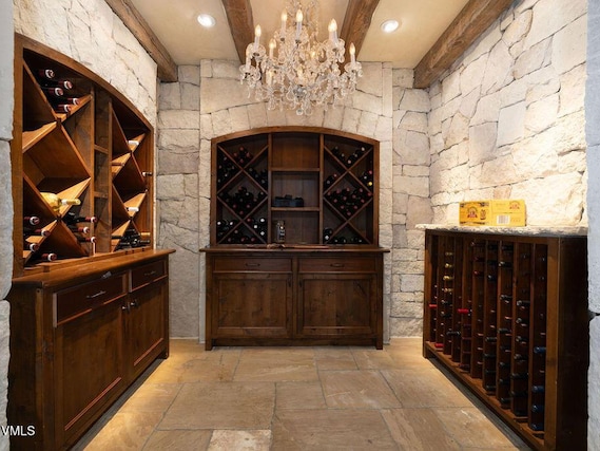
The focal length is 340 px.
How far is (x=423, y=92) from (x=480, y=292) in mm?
2303

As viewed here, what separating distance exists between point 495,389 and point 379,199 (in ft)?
6.35

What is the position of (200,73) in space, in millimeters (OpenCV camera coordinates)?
(-1004, -1535, 3448)

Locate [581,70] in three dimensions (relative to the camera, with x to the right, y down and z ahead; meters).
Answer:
(1.45, -0.80, 1.80)

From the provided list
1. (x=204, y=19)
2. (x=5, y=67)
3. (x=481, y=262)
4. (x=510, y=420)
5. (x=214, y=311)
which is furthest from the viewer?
(x=214, y=311)

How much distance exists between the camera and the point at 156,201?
11.3 feet

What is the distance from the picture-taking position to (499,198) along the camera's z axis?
2.50 m

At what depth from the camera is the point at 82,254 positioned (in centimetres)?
210

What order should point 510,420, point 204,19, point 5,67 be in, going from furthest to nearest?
point 204,19 → point 510,420 → point 5,67

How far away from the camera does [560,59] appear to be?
194cm

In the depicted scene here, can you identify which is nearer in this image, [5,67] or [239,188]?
[5,67]

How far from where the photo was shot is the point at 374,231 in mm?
3512

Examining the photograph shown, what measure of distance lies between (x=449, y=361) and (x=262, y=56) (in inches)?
101

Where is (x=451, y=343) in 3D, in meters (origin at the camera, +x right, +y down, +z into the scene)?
(1.16, 0.90, 2.65)

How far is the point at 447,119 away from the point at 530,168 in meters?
1.28

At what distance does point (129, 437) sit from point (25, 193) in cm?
140

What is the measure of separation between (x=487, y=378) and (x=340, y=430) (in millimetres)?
973

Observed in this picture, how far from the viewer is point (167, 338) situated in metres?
2.95

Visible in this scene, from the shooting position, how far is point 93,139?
7.00 feet

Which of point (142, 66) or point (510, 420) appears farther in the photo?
point (142, 66)

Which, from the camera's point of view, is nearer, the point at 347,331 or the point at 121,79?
the point at 121,79

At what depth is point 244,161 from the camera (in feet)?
11.3

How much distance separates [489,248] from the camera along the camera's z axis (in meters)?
2.15
